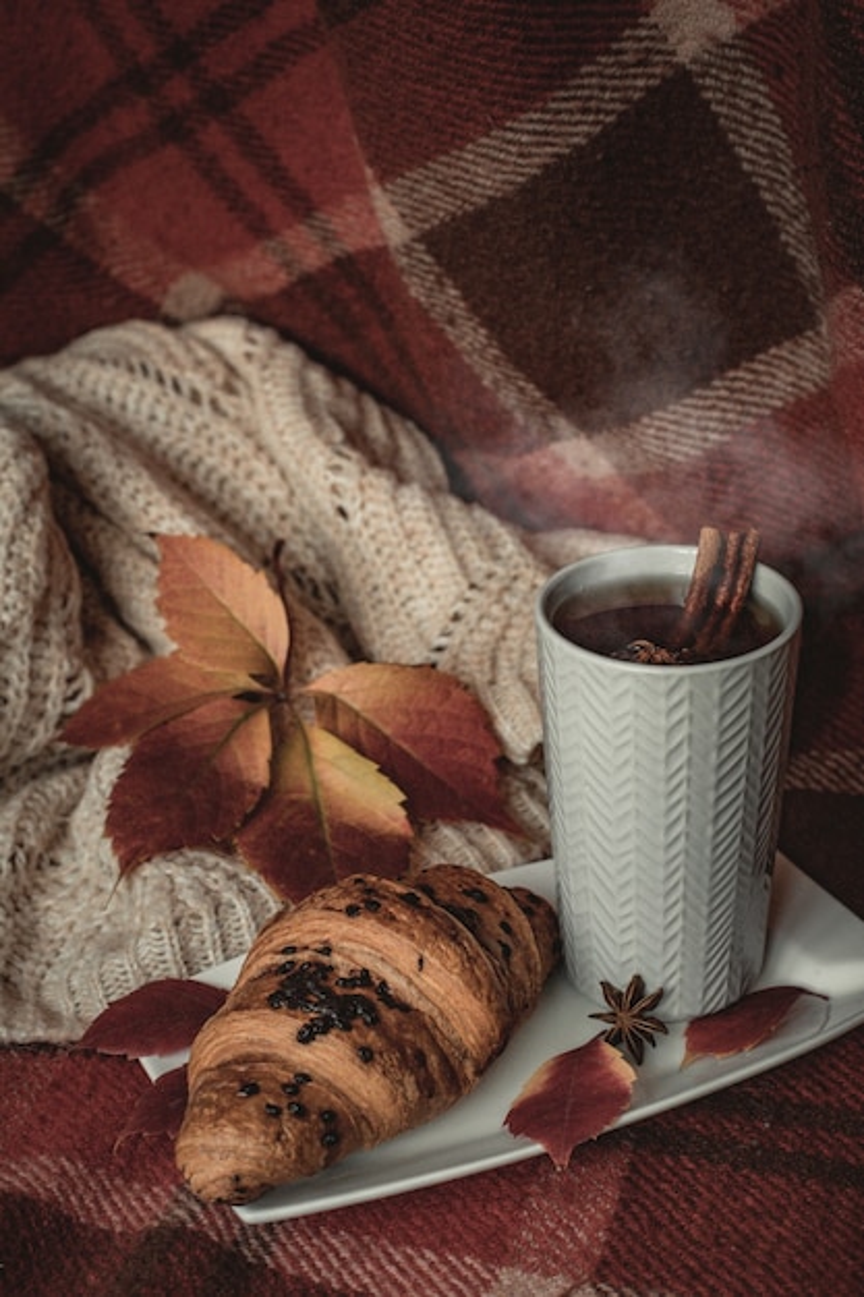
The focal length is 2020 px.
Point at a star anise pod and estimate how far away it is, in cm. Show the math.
Pixel: (630, 1018)
Edge pixels: (630, 978), (641, 1061)
Apparent span = √((641 - 630)² + (1061 - 978)²) = 84 px
Real span ≈ 2.6 cm
Depth = focal length × real span / apparent span = 2020 × 2.6 / 84 = 62.5 cm
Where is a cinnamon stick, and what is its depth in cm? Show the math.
Pixel: (707, 601)
Edge pixels: (668, 664), (753, 529)
Apparent span = √((753 - 668)² + (664 - 529)²) = 160 px
Real span ≈ 5.0 cm
Depth = focal length × real span / apparent span = 2020 × 5.0 / 160 = 63.1 cm
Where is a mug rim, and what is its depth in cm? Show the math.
Pixel: (670, 564)
Edge pixels: (537, 593), (802, 616)
Apparent span = √((802 - 537)² + (616 - 593)²) = 266 px
Real span ≈ 8.3 cm
Depth = focal length × real span / apparent span = 2020 × 8.3 / 266 = 63.0 cm
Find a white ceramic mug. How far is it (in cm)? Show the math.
Pixel: (666, 790)
Edge pixels: (657, 545), (670, 1018)
Apparent span = √((670 - 657)² + (1018 - 545)²) = 473 px
Real span ≈ 14.6 cm
Depth = focal length × real span / apparent span = 2020 × 14.6 / 473 = 62.4 cm
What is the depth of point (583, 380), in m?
0.823
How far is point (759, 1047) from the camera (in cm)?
62.9
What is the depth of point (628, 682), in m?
0.591
